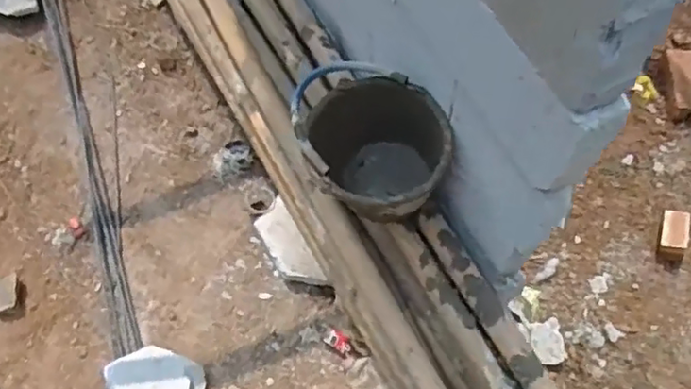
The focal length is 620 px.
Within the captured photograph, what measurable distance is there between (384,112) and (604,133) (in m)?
0.595

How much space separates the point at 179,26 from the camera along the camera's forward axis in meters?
1.847

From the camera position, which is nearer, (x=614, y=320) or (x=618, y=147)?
(x=614, y=320)

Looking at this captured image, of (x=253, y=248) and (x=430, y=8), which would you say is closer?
(x=430, y=8)

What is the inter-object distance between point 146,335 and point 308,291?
0.396 meters

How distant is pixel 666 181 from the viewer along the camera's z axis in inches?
62.06

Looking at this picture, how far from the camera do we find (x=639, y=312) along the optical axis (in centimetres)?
145.4

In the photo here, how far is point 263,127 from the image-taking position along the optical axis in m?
1.530

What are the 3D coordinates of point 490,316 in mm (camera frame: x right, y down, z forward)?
(277, 236, 1176)

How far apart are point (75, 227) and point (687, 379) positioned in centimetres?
151.0

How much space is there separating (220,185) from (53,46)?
0.670 meters

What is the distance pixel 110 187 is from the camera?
162.9 centimetres

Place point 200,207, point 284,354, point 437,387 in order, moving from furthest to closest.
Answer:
1. point 200,207
2. point 284,354
3. point 437,387

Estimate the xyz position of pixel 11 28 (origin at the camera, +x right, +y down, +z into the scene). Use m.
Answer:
(-0.975, -0.478, 1.850)

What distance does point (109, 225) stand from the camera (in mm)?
1576

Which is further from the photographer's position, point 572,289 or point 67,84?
point 67,84

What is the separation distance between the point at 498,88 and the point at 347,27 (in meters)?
0.616

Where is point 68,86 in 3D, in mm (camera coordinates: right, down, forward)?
(-774, -297, 1757)

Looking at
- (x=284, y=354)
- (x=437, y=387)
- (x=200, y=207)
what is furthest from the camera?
(x=200, y=207)

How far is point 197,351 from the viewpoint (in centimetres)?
142.9

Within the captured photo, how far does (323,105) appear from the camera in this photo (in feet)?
4.047

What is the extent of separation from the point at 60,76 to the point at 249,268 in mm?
791

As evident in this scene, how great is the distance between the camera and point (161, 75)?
1.778m
